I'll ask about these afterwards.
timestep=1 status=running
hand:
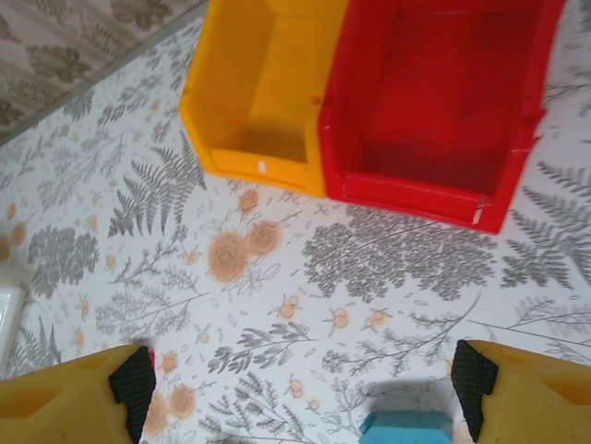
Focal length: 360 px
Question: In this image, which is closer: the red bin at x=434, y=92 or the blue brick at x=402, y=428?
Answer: blue brick

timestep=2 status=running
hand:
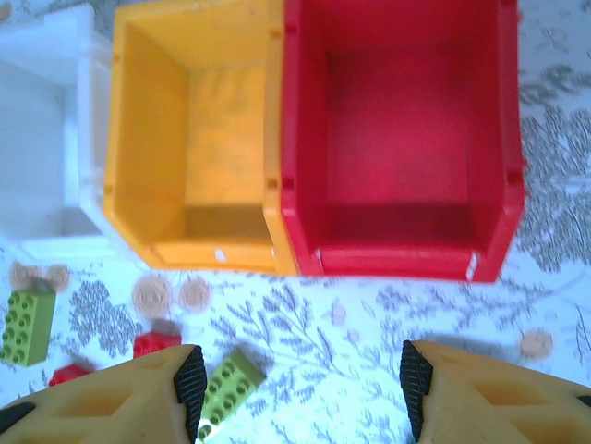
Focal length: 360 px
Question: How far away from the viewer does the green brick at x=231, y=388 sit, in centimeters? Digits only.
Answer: 26.4

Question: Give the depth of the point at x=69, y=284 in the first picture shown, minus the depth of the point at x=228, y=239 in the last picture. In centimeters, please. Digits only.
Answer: 16.9

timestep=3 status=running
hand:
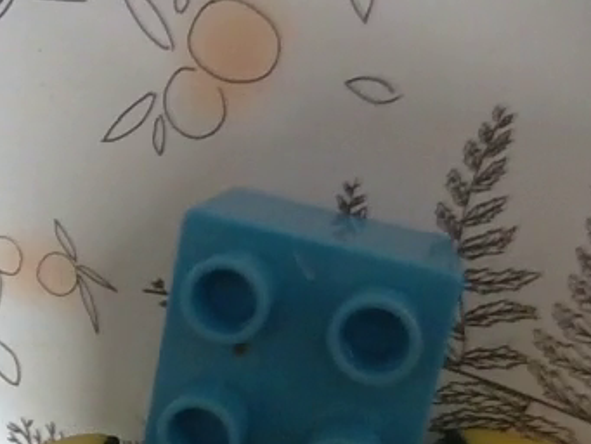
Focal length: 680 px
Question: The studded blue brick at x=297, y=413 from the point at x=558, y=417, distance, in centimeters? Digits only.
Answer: 3.8

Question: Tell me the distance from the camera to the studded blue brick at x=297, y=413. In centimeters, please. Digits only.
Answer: 7.6

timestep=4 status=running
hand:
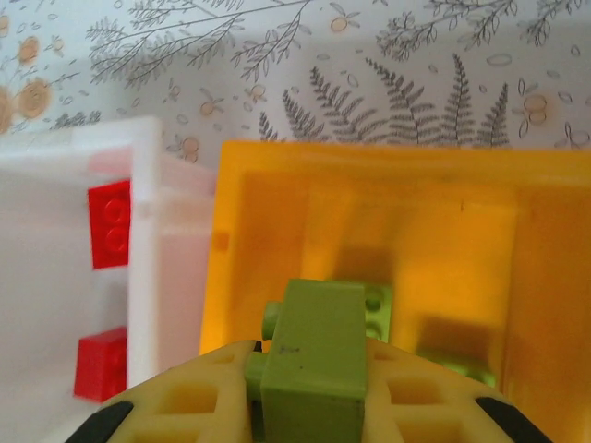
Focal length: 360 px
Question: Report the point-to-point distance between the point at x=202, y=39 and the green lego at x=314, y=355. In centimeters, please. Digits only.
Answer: 21.4

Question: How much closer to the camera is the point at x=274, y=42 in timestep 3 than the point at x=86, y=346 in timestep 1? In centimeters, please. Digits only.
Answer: 30.6

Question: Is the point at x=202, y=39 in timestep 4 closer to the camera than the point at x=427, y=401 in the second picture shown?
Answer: No.

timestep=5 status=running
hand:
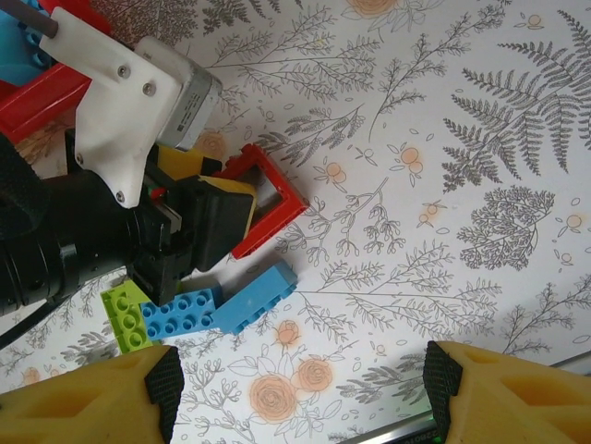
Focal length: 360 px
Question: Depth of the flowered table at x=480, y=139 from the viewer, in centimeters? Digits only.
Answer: 26.0

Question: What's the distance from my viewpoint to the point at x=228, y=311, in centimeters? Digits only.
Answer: 26.5

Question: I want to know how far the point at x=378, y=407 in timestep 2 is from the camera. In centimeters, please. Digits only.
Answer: 25.5

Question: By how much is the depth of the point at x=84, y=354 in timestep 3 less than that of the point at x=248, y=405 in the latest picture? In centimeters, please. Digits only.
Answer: 19.6

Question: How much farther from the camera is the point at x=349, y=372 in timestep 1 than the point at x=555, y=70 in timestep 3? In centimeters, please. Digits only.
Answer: 19.6

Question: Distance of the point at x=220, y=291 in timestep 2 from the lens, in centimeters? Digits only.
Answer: 29.3

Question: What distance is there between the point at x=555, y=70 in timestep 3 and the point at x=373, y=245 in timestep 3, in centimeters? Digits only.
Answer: 3.3

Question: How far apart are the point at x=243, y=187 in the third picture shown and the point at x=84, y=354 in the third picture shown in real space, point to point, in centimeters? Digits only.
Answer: 3.6

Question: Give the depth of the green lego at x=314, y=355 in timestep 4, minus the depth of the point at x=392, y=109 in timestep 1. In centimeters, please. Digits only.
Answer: -22.4

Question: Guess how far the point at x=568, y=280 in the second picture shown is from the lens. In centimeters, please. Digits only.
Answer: 22.8

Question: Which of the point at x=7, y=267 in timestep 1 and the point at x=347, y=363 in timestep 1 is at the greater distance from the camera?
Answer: point at x=7, y=267 in timestep 1

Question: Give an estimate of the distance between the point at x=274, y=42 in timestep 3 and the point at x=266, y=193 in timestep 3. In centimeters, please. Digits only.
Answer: 2.0

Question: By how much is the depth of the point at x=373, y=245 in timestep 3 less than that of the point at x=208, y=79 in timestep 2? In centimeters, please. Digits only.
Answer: 22.6

